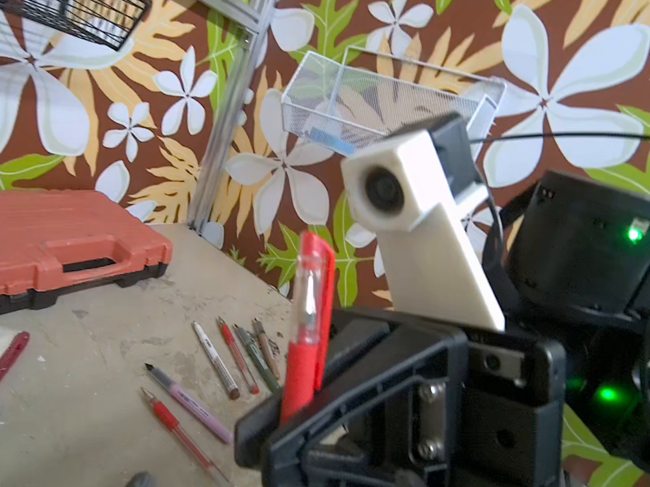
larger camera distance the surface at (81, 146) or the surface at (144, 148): surface at (144, 148)
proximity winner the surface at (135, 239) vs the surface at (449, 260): surface at (449, 260)
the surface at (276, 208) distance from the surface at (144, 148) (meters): 0.27
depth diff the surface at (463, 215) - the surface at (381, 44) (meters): -0.52
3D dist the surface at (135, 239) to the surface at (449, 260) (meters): 0.48
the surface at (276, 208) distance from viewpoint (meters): 0.80
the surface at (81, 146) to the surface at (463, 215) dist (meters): 0.61
